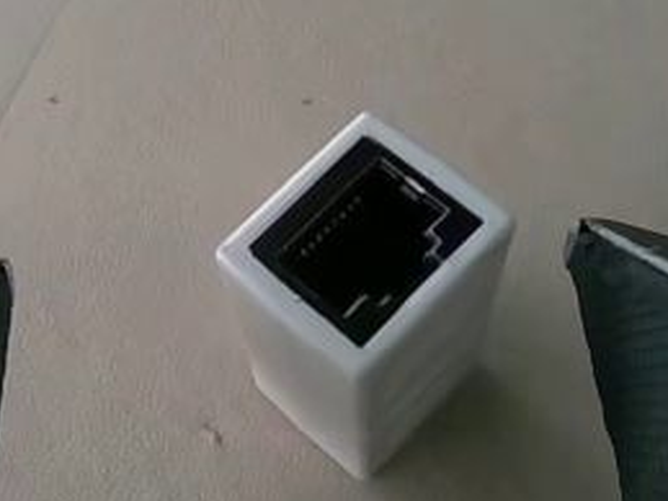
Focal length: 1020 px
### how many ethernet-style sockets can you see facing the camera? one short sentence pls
There is one socket facing the camera.

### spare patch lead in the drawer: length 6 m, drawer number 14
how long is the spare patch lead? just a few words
6 m

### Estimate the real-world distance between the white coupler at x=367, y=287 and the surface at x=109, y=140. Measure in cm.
6.0 centimeters

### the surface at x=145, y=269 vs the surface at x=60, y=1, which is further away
The surface at x=60, y=1

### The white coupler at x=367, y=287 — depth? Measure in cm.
10.1 centimeters

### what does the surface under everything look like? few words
Plain, light beige-grey surface

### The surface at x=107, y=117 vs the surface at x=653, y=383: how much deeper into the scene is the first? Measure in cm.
5.6 centimeters

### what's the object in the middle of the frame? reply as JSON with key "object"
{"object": "white RJ45 coupler"}

